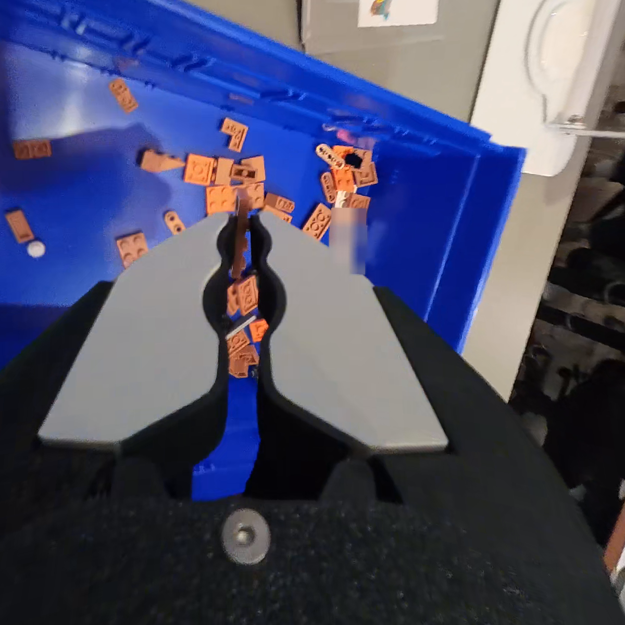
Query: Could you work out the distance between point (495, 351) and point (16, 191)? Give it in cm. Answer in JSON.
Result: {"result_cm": 49.9}
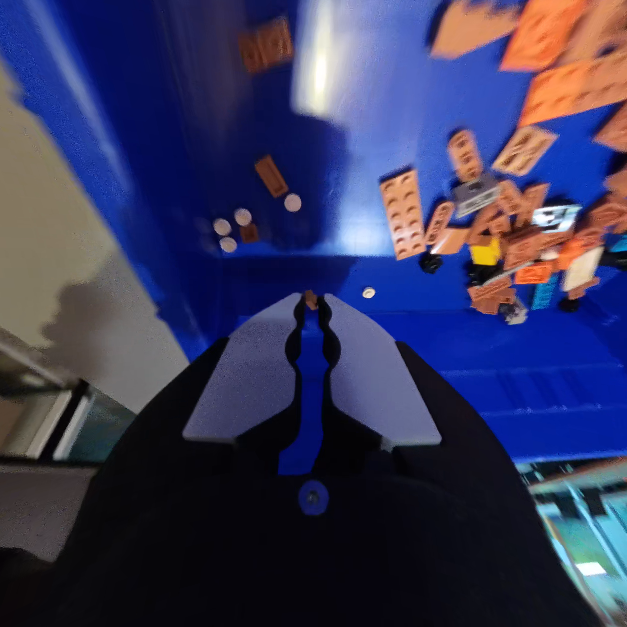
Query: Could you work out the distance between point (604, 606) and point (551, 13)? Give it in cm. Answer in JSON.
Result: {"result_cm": 742.3}
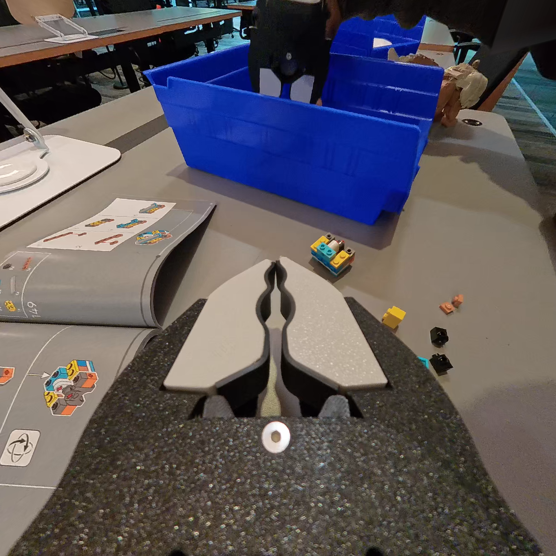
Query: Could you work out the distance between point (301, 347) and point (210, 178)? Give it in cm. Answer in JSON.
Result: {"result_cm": 30.1}
